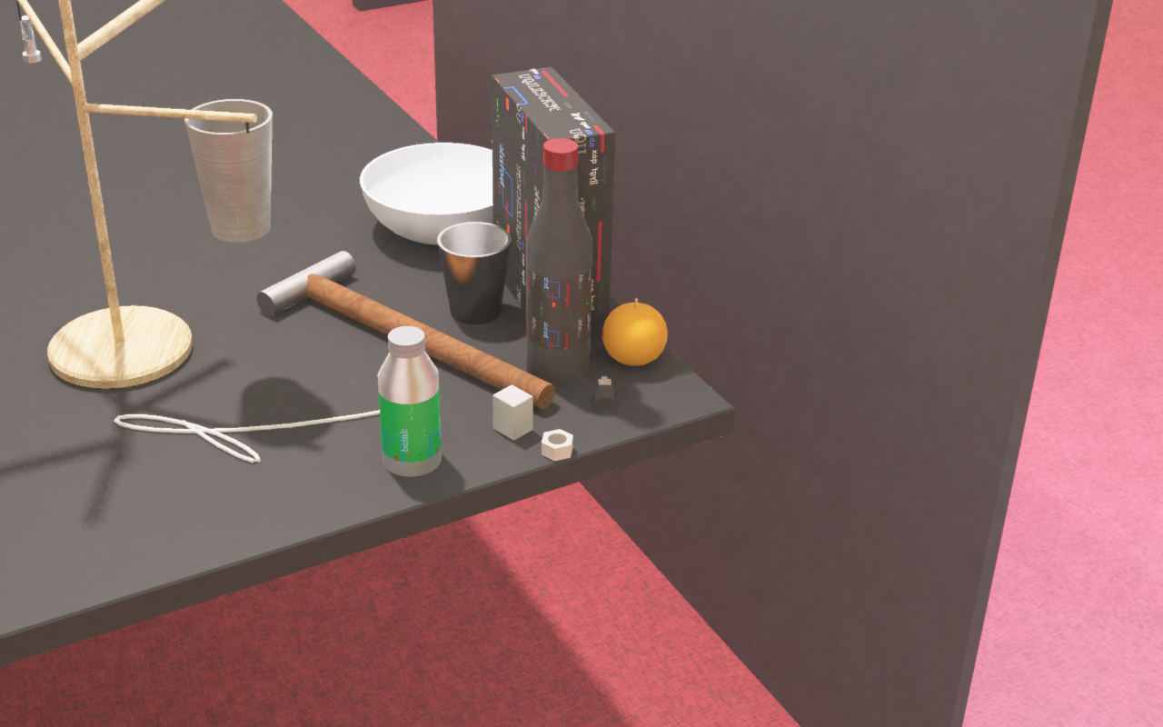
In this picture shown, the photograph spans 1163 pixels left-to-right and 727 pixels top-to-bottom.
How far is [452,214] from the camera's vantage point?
5.364ft

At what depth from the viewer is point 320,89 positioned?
6.730 ft

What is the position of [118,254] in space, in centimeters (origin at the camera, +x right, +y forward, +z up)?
(-48.8, 167.4, 11.4)

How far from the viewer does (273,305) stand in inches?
61.47

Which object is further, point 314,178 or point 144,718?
point 144,718

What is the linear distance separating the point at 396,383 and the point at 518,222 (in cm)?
30.3

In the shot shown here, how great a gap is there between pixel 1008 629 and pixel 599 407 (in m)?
1.21

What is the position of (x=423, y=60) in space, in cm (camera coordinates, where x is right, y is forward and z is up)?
(-42.2, 425.5, 81.2)

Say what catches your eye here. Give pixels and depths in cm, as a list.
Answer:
- cup (234, 169): 135.5 cm

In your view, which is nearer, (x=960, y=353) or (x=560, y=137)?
(x=560, y=137)

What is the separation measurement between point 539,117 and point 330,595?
1189 millimetres

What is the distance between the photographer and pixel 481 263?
4.994 ft

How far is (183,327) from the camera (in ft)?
5.01

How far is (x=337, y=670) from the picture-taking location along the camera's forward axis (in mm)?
2306

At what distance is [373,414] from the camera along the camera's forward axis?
1.43 meters

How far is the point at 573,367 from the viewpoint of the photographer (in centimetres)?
147.4

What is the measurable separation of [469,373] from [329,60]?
31.88 inches

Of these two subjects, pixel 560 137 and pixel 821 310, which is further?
pixel 821 310
